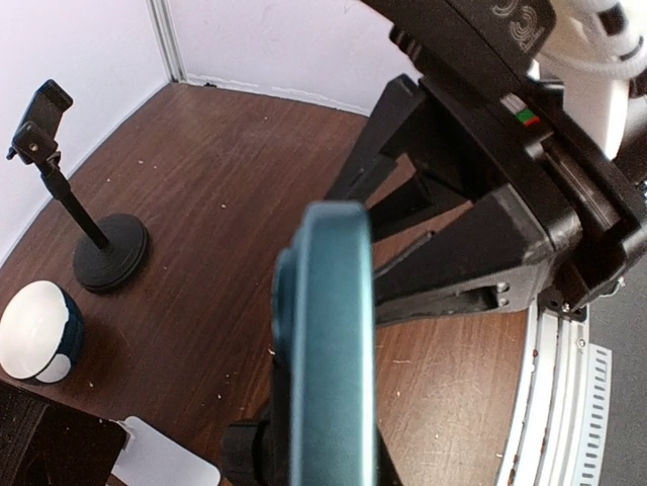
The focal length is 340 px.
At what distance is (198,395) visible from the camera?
0.945 ft

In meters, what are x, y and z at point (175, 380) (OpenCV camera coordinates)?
(-0.154, 0.125, 0.294)

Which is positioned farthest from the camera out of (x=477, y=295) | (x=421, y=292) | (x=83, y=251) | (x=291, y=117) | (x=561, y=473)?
(x=291, y=117)

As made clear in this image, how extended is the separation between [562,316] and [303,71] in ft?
1.85

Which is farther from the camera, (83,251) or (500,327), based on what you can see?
(83,251)

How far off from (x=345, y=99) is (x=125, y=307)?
493mm

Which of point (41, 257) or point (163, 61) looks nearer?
point (41, 257)

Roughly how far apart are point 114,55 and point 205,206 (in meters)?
0.39

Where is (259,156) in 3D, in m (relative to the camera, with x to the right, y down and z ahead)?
(-0.103, -0.136, 0.460)

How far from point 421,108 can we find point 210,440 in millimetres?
307

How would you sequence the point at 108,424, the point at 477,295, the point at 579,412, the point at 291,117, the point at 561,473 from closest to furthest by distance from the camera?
the point at 477,295 → the point at 108,424 → the point at 561,473 → the point at 579,412 → the point at 291,117

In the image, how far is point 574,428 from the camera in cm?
26.1

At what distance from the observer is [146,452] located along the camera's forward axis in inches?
9.79

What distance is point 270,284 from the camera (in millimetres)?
354

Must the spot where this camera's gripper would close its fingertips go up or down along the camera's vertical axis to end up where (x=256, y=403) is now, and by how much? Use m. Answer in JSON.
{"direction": "down", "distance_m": 0.085}

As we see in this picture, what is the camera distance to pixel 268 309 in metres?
0.34

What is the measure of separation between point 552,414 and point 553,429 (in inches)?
0.65

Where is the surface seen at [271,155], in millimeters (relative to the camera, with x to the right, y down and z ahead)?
(-86, -138, 462)

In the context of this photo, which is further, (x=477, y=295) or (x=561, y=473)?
(x=561, y=473)

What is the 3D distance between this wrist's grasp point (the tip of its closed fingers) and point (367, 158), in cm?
8.7

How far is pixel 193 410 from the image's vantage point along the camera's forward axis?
0.28 metres

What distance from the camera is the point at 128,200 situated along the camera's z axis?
1.370 ft

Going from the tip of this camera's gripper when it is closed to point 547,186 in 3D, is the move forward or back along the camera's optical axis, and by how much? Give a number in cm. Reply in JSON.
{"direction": "back", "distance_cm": 2.1}

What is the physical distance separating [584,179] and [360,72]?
53.8cm

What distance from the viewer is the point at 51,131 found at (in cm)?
20.2

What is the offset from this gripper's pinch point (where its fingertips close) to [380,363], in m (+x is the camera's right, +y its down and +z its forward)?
(0.045, 0.052, 0.217)

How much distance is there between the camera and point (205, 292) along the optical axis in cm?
34.7
